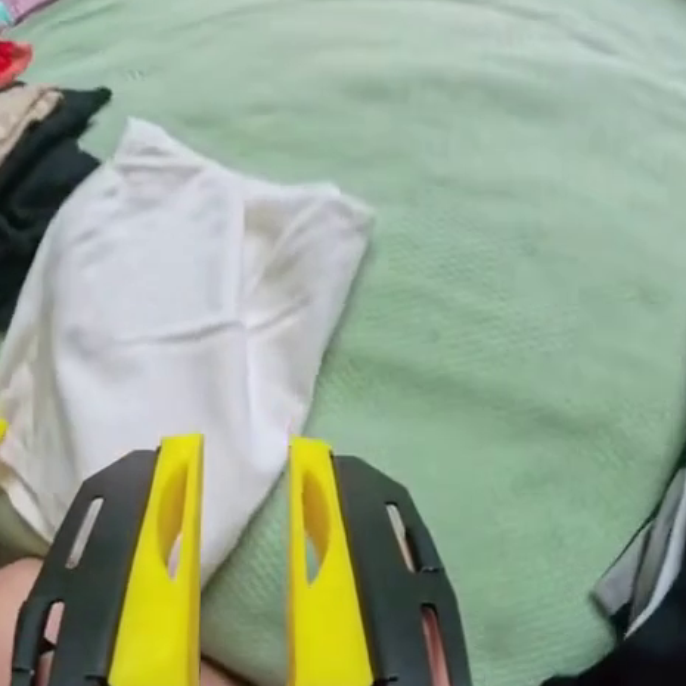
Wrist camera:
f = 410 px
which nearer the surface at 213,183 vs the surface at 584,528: surface at 584,528
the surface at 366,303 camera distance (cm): 29.6
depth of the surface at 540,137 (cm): 36.2
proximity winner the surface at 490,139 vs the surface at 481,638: surface at 481,638
